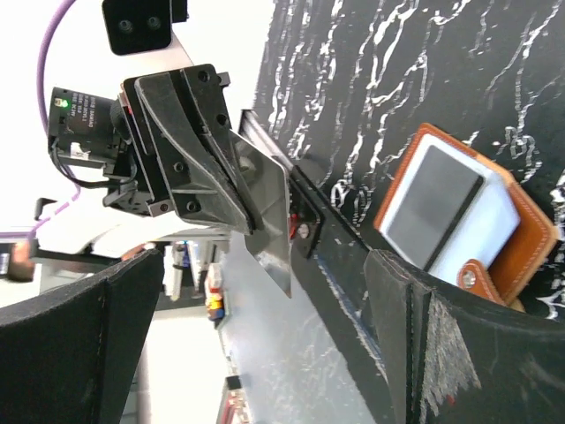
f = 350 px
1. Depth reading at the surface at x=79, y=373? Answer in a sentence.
The surface at x=79, y=373 sits about 8.2 centimeters away.
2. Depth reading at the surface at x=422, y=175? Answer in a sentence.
The surface at x=422, y=175 sits about 26.8 centimeters away.
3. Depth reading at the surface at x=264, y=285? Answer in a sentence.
The surface at x=264, y=285 sits about 62.0 centimeters away.
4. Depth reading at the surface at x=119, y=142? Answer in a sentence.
The surface at x=119, y=142 sits about 29.1 centimeters away.
